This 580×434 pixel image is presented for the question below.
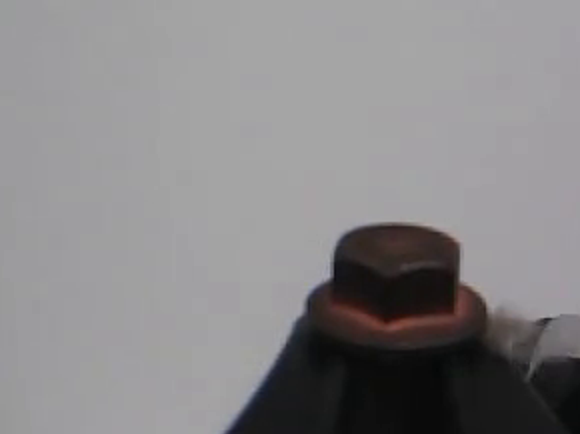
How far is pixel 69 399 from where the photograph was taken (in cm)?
77.3

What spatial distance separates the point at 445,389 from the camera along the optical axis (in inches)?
3.99

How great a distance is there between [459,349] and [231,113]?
574 mm

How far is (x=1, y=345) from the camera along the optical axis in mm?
779

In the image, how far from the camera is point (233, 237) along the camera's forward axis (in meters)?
0.69

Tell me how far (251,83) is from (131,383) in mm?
246

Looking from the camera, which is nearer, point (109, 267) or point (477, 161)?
point (477, 161)

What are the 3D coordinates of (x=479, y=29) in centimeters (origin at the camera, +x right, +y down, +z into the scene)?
(11.7, -11.6, 59.9)

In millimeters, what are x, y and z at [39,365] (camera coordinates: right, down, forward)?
(-185, 108, 774)

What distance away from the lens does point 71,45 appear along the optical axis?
0.70 meters

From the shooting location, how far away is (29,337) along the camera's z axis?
77.0 cm

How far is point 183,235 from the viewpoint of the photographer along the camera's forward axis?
708 mm

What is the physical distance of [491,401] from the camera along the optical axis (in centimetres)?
9.5

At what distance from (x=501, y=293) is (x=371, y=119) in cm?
14.0

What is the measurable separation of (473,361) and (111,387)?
2.236 feet

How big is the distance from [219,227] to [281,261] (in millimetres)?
50

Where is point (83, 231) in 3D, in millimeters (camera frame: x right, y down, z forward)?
(-148, 9, 733)

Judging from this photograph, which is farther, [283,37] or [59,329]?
[59,329]

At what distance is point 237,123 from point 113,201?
0.11m

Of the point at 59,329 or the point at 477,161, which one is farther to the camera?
the point at 59,329

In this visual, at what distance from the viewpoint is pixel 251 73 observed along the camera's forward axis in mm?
658
